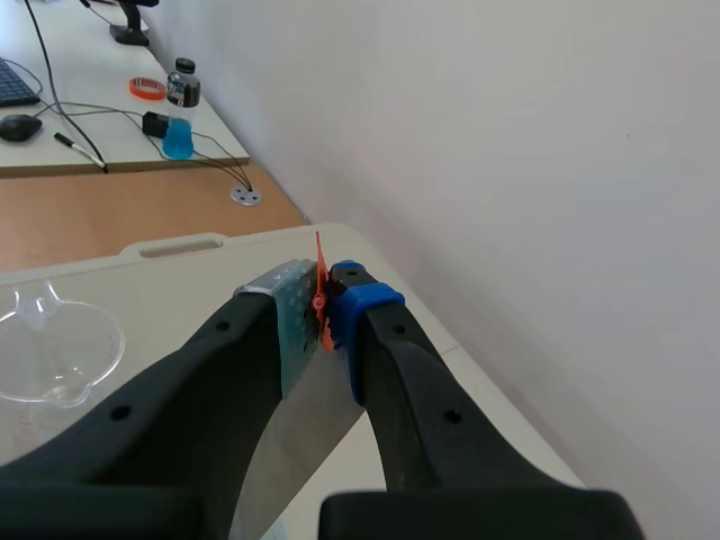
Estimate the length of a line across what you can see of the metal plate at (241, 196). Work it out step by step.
Actual size ≈ 7.1 cm
Endpoints: (229, 193), (261, 198)
Size in pixels = √((261 - 229)² + (198 - 193)²) = 32 px
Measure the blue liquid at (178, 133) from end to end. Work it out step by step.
Actual size ≈ 9.2 cm
Endpoints: (178, 118), (178, 159)
Size in pixels = 159 - 118 = 41 px
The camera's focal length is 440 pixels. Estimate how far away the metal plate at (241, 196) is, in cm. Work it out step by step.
Distance = focal length · actual size / size in pixels = 440 · 7.1 / 32 = 97.6 cm
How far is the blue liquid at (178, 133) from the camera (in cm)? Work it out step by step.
Distance = focal length · actual size / size in pixels = 440 · 9.2 / 41 = 98.7 cm
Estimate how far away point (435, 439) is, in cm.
6.2
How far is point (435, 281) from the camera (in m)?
0.794
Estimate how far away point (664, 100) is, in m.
0.488
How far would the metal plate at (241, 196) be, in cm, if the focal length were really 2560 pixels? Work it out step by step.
Distance = focal length · actual size / size in pixels = 2560 · 7.1 / 32 = 568.0 cm
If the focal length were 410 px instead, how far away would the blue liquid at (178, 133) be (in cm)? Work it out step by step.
Distance = focal length · actual size / size in pixels = 410 · 9.2 / 41 = 92.0 cm
